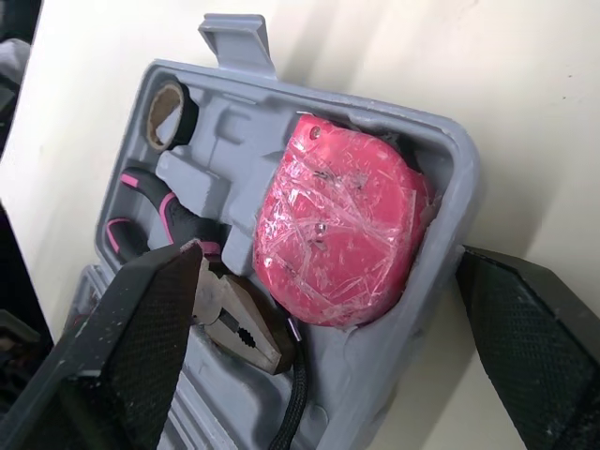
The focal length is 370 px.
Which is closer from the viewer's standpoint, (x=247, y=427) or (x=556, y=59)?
(x=556, y=59)

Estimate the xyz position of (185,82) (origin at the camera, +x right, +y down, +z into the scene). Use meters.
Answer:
(-0.060, -0.076, 0.187)

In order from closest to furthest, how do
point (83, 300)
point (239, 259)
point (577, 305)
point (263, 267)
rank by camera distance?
1. point (577, 305)
2. point (263, 267)
3. point (239, 259)
4. point (83, 300)

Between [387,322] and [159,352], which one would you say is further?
[387,322]

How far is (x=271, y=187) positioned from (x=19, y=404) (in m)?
0.085

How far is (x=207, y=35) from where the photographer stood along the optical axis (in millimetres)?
148

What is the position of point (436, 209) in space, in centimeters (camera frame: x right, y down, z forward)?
(3.3, -0.5, 9.0)

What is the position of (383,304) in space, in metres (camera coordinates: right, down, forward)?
(0.021, 0.019, 0.091)

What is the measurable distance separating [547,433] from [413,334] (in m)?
0.032

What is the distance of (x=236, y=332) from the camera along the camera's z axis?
0.136 metres

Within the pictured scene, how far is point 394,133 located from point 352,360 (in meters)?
0.064

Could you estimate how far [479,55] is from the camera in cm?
10.6

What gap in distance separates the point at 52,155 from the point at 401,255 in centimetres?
47.5

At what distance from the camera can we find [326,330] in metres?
0.120

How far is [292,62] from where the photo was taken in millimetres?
161

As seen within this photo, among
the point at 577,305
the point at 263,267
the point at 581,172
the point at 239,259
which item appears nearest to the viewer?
the point at 577,305

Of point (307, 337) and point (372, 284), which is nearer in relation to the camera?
point (372, 284)

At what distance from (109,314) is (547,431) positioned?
7.9 cm

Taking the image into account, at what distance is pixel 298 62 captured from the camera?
158mm

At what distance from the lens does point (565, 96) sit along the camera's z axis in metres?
0.092

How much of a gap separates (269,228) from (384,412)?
6.5 cm

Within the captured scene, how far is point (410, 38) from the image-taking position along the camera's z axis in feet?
0.402

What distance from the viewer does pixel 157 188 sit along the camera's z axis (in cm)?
18.7
